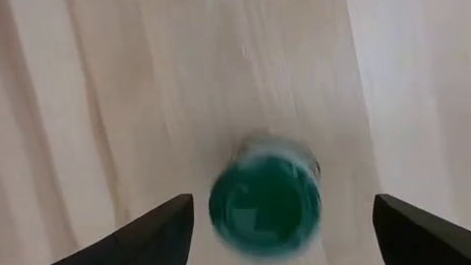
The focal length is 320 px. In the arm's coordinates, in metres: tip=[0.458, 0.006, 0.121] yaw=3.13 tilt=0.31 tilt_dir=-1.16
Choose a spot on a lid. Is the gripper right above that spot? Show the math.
Lid: at (264, 206)
Spot straight below the gripper: (284, 195)
Offset right in the image: about -0.008 m
Offset up in the image: about -0.004 m
Image right, in the arm's axes = (cos(yaw), sin(yaw)) = (cos(3.13), sin(3.13)) = (-1.000, 0.012)
Image up, in the arm's axes = (-sin(yaw), cos(yaw)) = (-0.012, -1.000)
Move = offset right * image right + offset up * image up = -0.008 * (-1.000, 0.012) + (-0.004) * (-0.012, -1.000) = (0.008, 0.004) m
New position = tip + move = (0.458, 0.006) + (0.008, 0.004) = (0.466, 0.010) m
Length of the move = sqrt(0.008^2 + 0.004^2) = 0.009 m
Lined up (within 0.02 m)? 0.009 < 0.02, so yes
